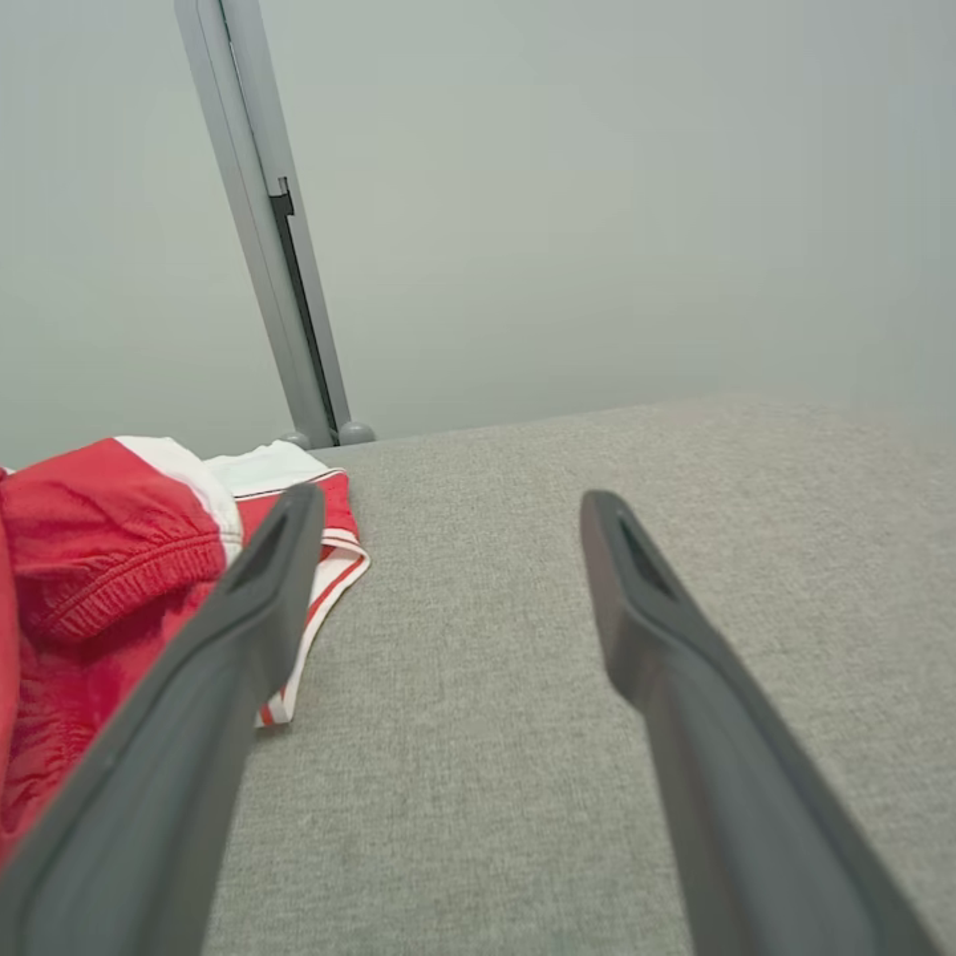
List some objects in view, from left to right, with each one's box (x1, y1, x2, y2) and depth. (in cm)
- metal frame stand: [174, 0, 374, 447]; 54.3 cm
- metal pole: [175, 0, 336, 447]; 61.6 cm
- metal pole: [220, 0, 373, 445]; 54.8 cm

